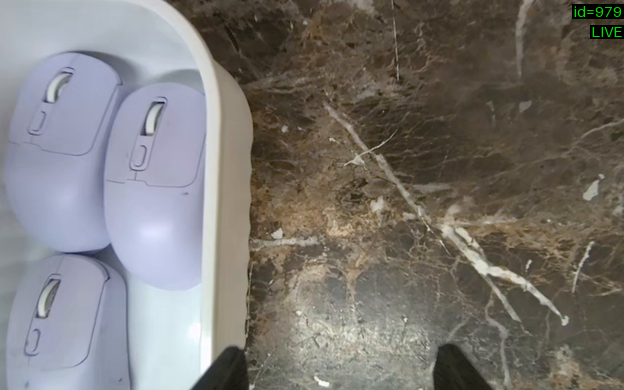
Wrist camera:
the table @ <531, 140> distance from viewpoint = 16.6 cm
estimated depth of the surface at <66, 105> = 18.4 cm
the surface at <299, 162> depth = 19.2 cm
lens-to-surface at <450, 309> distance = 18.2 cm
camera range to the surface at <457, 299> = 18.0 cm
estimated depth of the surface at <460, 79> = 17.0 cm
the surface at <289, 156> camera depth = 19.3 cm
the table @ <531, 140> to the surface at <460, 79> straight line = 4.9 cm
